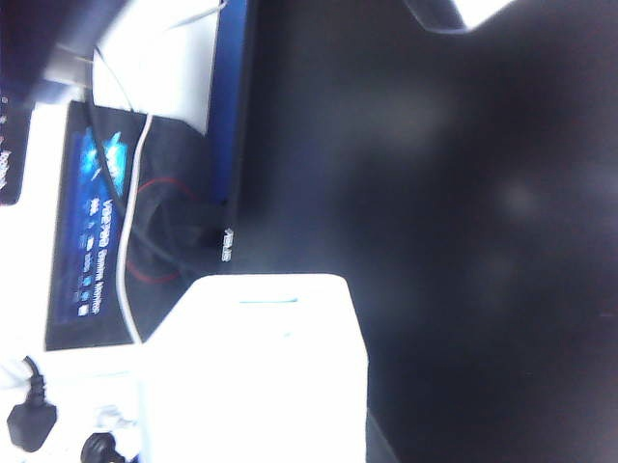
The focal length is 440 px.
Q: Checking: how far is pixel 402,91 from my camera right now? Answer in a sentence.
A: The distance from the camera to pixel 402,91 is 13.8 inches.
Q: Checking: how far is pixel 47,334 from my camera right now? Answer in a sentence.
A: The distance from the camera to pixel 47,334 is 15.8 inches.
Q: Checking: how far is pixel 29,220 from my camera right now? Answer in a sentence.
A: The distance from the camera to pixel 29,220 is 14.8 inches.
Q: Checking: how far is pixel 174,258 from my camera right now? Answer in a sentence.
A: The distance from the camera to pixel 174,258 is 18.5 inches.
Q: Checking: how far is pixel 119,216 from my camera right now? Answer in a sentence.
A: The distance from the camera to pixel 119,216 is 17.9 inches.
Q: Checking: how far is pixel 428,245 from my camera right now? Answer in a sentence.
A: The distance from the camera to pixel 428,245 is 13.1 inches.
